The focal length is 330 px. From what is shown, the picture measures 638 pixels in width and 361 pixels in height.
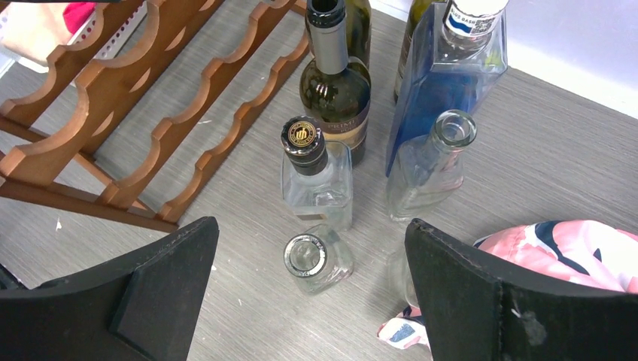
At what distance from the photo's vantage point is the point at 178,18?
30.4 cm

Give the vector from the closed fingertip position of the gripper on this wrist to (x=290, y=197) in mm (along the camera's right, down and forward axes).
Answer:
(-20, -6, 148)

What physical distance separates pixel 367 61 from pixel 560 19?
0.933 feet

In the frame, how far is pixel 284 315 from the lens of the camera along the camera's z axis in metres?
0.452

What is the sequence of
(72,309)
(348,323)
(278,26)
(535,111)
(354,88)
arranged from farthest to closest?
(278,26)
(535,111)
(348,323)
(354,88)
(72,309)

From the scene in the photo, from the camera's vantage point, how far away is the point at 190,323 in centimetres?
12.0

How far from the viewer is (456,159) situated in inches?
10.10

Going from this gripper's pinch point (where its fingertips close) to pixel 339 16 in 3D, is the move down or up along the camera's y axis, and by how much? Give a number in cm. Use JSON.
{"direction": "up", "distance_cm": 13.7}

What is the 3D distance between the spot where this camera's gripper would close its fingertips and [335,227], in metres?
0.266

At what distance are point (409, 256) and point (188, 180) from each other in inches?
17.90

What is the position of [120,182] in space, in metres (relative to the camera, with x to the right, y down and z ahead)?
(-0.227, -0.002, 0.379)

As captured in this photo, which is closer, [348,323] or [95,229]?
[348,323]

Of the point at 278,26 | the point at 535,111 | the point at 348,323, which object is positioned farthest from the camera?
the point at 278,26

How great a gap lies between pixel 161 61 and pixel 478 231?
443 millimetres

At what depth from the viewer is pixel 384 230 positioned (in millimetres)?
466

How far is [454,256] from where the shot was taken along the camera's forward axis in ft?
0.321

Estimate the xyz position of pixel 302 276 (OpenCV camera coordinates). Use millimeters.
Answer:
(-8, 60, 213)

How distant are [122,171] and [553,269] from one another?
620 mm

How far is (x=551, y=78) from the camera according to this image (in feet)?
1.615

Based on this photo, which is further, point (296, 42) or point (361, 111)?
point (296, 42)

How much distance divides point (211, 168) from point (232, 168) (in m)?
0.032

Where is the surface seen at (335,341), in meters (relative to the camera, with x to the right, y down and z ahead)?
(0.028, 0.210, 0.436)

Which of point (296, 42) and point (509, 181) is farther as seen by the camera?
point (296, 42)

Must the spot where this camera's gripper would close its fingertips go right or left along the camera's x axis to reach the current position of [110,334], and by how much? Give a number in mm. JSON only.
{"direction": "left", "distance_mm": 44}

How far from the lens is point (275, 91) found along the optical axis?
0.537m

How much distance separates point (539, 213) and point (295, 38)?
18.55 inches

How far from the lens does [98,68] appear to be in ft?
0.897
